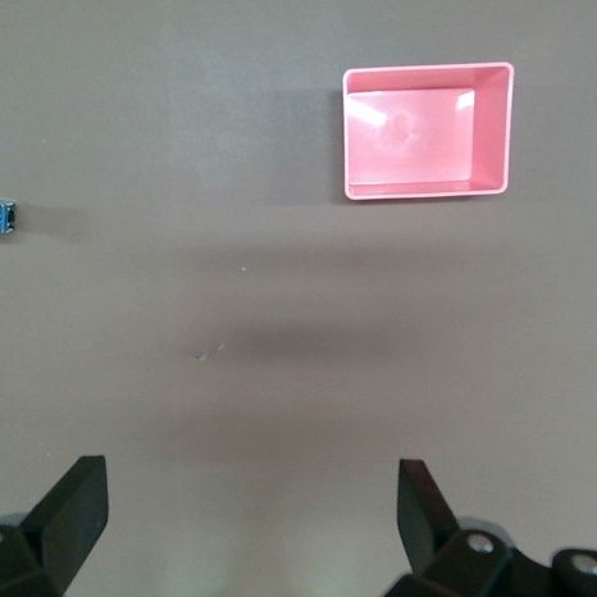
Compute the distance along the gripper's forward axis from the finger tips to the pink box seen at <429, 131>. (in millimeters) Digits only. 350
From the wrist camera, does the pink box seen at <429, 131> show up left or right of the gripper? right
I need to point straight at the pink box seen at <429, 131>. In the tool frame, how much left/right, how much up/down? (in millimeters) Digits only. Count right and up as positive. [153, 180]
